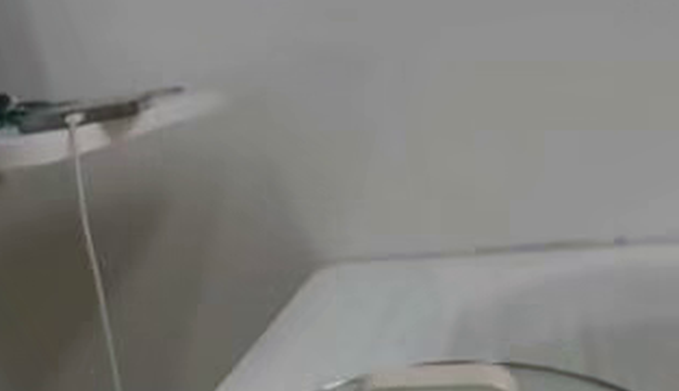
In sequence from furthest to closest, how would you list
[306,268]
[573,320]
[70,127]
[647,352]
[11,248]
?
[11,248], [306,268], [573,320], [647,352], [70,127]

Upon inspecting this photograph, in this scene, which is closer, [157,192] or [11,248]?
[157,192]

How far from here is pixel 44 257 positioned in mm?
920

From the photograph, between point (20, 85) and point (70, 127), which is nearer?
point (70, 127)

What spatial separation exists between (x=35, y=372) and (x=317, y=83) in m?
0.570

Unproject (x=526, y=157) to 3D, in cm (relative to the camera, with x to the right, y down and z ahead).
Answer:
(19.3, -3.8, 74.3)

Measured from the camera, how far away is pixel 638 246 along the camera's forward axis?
712 millimetres

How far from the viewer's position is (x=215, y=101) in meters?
0.711

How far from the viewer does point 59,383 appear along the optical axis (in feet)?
3.154

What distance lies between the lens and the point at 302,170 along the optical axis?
809 mm

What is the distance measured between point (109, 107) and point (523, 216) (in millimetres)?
449

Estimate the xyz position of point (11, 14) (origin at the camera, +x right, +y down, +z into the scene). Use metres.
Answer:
(-0.386, -0.211, 0.858)

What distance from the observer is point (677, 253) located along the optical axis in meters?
0.682

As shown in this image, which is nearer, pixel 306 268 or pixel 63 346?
pixel 306 268

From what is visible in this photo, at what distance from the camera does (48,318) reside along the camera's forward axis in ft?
3.083

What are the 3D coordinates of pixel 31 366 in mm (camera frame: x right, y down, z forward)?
(-426, 236, 967)

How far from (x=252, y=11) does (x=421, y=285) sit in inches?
13.50

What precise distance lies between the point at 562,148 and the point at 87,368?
26.25 inches

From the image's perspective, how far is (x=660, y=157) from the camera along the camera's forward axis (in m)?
0.709

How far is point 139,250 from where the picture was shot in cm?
88.5

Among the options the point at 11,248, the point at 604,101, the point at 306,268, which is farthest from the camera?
the point at 11,248

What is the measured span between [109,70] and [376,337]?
0.471 metres

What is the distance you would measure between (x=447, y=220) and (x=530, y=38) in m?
0.204
